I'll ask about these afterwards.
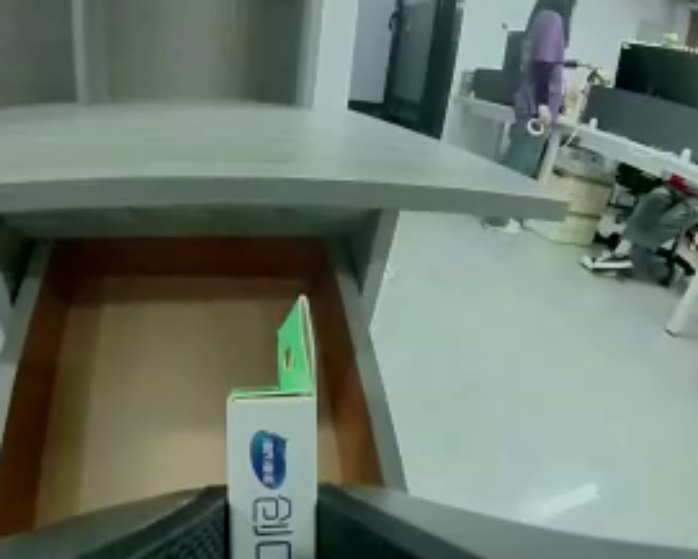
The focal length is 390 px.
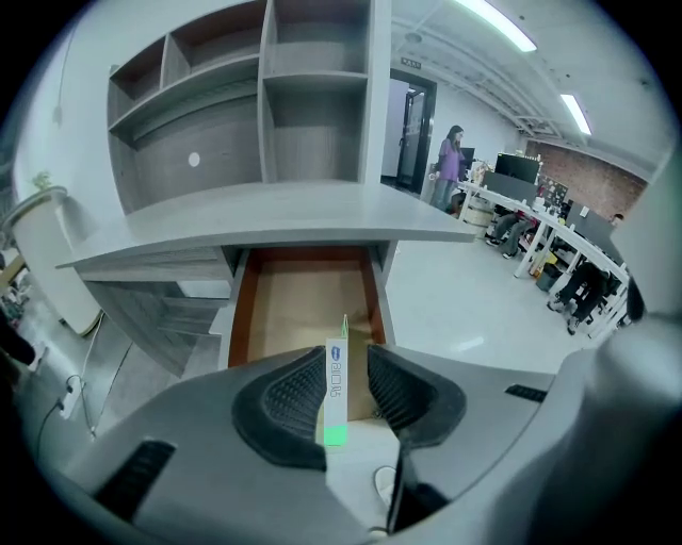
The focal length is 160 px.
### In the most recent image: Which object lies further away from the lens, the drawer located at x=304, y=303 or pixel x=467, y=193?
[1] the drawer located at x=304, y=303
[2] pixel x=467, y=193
[2]

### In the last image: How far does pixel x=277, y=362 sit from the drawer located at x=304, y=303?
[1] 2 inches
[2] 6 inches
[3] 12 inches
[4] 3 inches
[2]

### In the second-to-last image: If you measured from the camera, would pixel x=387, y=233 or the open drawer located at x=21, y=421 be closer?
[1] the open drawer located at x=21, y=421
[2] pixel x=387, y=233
[1]

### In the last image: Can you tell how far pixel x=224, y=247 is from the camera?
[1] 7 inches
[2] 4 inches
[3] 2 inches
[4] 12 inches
[1]

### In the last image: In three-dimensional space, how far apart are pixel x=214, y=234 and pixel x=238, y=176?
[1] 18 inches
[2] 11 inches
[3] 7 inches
[1]

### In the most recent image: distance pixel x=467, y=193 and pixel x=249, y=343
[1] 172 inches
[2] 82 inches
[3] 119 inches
[3]

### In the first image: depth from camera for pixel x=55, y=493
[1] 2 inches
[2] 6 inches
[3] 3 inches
[2]

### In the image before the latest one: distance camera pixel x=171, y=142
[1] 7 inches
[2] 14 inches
[1]

